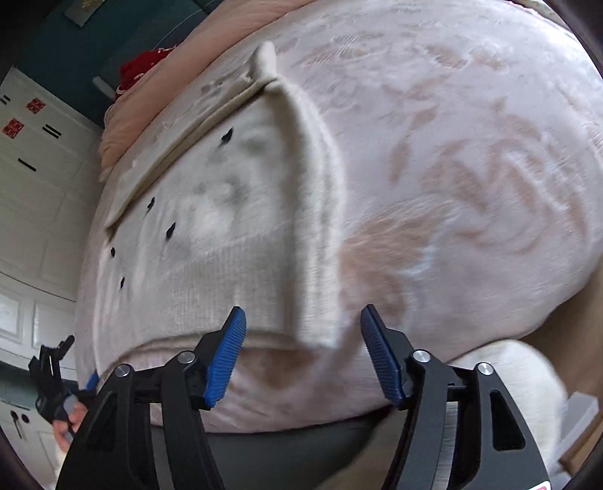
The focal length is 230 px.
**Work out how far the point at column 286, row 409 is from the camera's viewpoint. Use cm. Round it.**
roughly 13 cm

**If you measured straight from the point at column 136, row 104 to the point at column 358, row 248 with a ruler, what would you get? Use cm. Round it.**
roughly 115 cm

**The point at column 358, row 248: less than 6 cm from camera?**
no

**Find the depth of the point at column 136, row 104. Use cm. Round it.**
roughly 68 cm

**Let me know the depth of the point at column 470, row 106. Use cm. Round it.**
roughly 11 cm

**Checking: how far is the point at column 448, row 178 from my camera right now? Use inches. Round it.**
roughly 4 in

